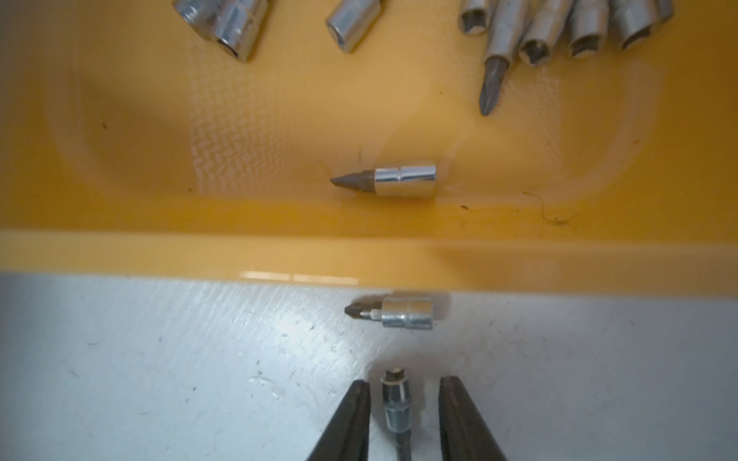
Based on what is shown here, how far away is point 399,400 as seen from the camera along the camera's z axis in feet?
0.30

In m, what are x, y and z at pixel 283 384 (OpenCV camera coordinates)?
(-0.037, 0.054, 0.100)

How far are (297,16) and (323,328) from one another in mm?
108

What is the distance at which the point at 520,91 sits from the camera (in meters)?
0.09

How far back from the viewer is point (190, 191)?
97 millimetres

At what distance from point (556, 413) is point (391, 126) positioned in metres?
0.11

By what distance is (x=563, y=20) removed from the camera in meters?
0.08

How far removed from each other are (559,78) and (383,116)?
6.1 cm

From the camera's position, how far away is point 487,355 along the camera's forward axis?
0.312 feet

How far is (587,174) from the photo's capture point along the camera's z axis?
88mm

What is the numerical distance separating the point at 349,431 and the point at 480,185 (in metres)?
0.08

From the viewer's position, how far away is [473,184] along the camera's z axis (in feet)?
0.30

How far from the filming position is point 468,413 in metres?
0.07

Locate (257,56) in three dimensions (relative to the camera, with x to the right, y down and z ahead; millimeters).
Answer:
(-45, -62, 95)
